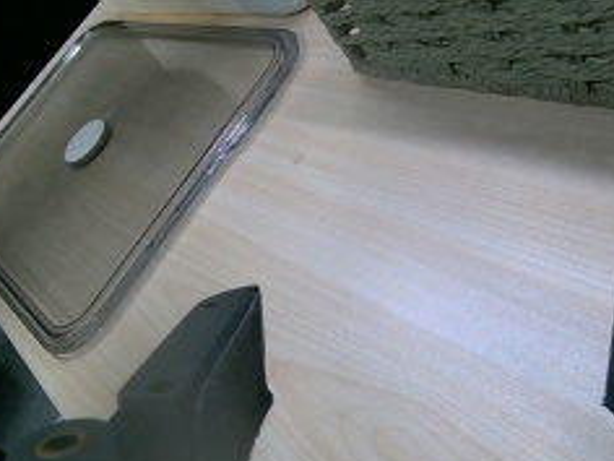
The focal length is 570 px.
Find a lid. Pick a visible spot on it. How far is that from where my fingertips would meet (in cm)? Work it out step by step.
Where the fingertips would meet: pixel (431, 320), depth ~ 11.2 cm
Lid: pixel (68, 204), depth ~ 34.2 cm
Forward = object depth - fingertip depth = 34.2 - 11.2 = 23.0 cm
Right of the fingertips ~ -20.2 cm
Down from the fingertips ~ -5.7 cm
Total distance = sqrt(forward**2 + right**2 + down**2) = sqrt(23.0**2 + (-20.2)**2 + (-5.7)**2) = 31.1 cm
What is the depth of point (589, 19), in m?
0.154
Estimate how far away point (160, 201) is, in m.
0.289
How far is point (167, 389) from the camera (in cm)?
6.9
